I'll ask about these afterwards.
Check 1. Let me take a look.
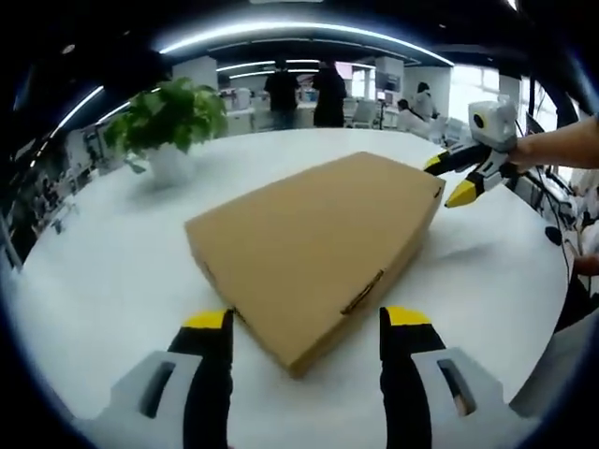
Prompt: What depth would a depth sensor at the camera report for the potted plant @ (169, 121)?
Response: About 0.331 m.

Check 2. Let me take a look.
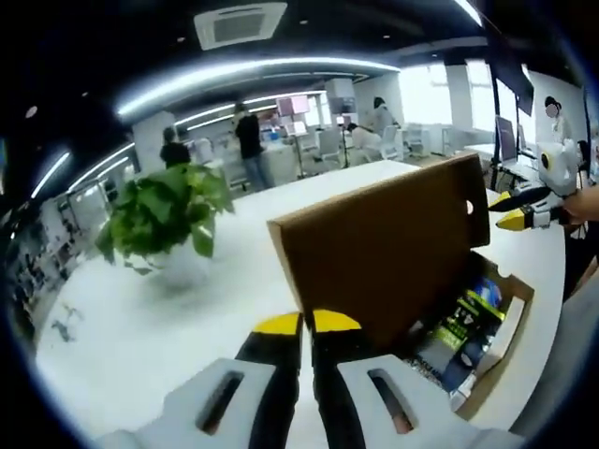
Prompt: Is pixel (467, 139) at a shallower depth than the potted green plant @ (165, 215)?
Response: nope

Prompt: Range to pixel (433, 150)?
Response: 3.920 m.

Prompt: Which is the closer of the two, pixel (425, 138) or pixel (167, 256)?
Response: Pixel (167, 256) is nearer the lens.

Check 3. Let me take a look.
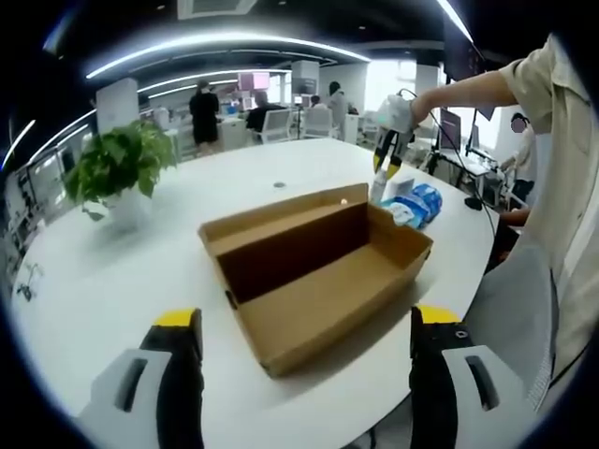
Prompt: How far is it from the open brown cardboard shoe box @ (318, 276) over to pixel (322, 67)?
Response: ~7.171 m

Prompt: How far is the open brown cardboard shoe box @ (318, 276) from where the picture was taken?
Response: I'd estimate 0.327 m.

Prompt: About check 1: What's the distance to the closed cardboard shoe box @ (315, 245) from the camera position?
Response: The depth is 0.131 m.

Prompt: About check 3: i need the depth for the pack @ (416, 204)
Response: I'd estimate 0.473 m.

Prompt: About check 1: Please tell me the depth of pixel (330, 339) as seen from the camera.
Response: Around 0.096 m.

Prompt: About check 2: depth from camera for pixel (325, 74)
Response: 4.588 m.

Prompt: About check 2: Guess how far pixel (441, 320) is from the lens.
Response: Approximately 0.201 m.

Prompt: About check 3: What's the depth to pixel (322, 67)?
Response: It's 5.111 m away.

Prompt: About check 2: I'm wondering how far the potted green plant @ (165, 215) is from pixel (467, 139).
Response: approx 5.094 m

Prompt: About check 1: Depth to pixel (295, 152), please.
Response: Maybe 0.608 m.

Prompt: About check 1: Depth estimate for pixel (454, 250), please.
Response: It's about 0.244 m away.

